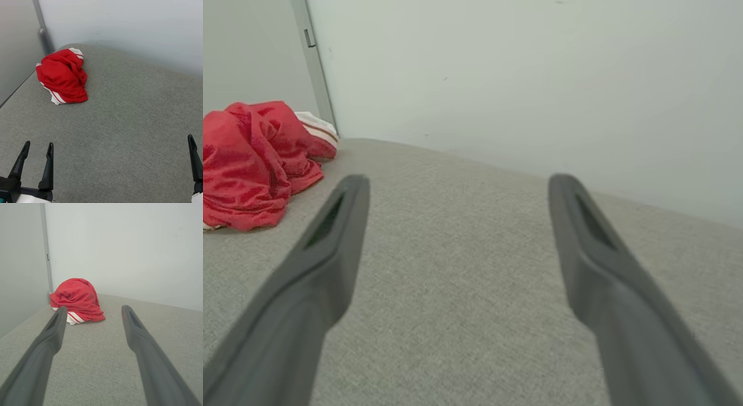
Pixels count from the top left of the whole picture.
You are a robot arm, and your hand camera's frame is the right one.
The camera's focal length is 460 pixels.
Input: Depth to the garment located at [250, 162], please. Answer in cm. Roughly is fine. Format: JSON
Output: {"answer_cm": 42}
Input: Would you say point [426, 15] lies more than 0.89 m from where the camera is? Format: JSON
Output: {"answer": false}
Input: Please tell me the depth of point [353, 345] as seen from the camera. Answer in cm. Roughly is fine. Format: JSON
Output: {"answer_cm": 28}
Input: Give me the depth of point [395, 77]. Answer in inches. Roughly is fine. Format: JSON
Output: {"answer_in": 31}
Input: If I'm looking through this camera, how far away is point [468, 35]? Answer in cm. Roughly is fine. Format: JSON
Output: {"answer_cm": 65}
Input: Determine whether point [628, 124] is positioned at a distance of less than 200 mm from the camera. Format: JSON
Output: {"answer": false}
